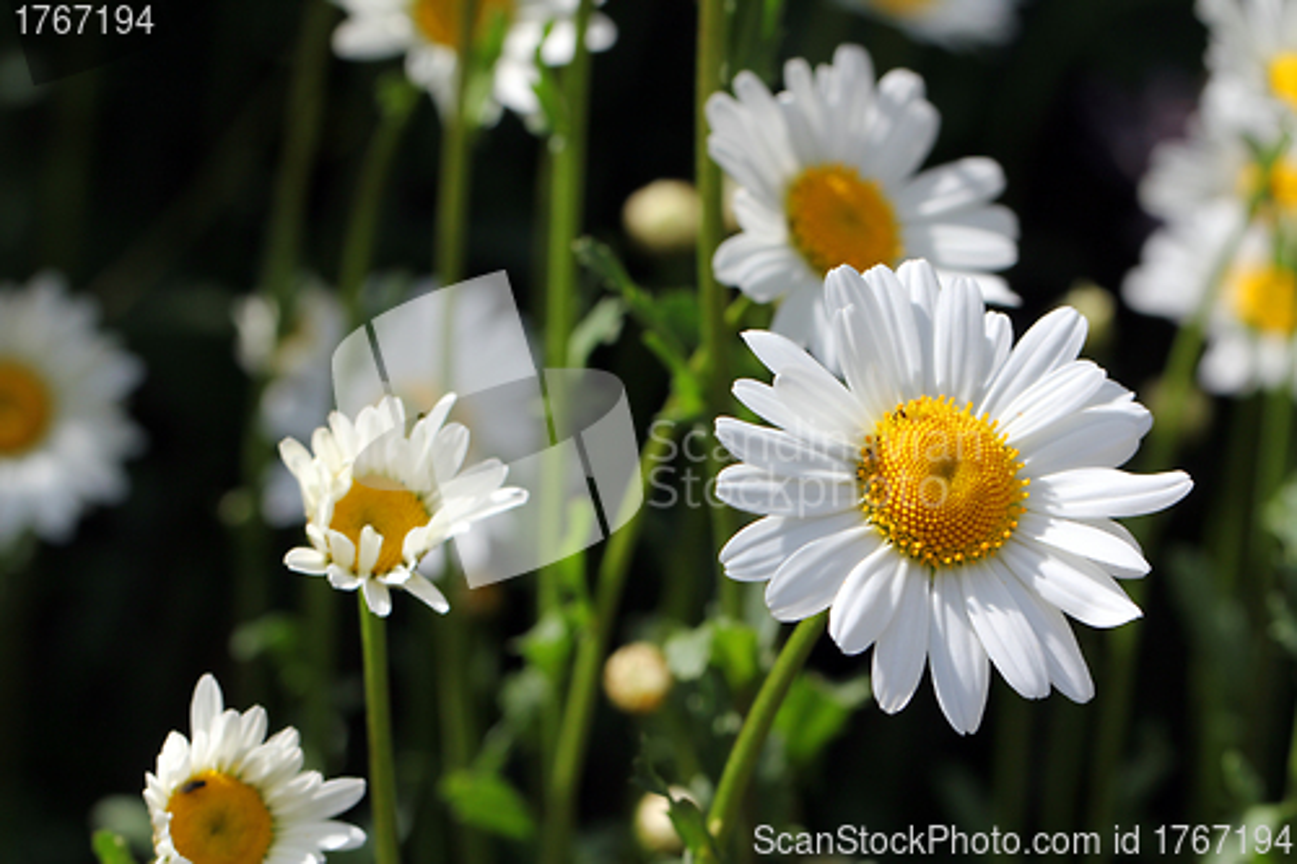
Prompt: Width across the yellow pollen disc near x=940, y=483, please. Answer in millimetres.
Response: ~17 mm

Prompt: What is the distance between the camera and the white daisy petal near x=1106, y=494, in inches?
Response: ~7.4 in

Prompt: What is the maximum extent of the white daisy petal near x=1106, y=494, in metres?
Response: ~0.015 m

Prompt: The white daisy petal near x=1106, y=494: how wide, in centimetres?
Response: ~0.4 cm

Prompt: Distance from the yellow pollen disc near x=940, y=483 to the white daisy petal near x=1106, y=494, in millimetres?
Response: ~16 mm

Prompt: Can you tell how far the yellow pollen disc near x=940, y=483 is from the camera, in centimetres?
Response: ~19.0 cm

